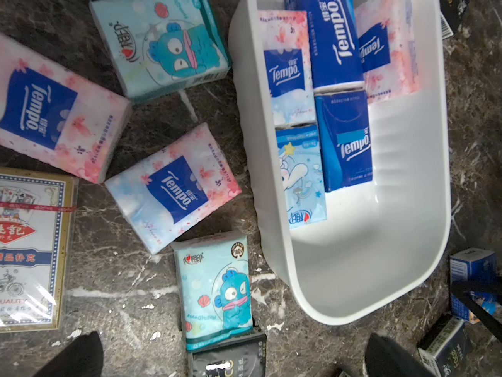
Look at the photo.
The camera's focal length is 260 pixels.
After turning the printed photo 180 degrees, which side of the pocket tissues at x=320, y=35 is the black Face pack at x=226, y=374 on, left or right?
right

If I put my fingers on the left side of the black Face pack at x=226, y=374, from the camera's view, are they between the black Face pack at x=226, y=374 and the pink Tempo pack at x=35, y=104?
yes

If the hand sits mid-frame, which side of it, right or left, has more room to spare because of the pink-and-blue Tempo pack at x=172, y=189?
right

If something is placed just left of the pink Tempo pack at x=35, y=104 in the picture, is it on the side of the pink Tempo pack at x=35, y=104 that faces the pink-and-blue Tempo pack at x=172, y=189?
no

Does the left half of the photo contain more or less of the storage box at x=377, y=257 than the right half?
less

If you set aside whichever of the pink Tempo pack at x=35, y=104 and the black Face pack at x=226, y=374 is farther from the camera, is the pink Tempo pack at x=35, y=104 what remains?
yes

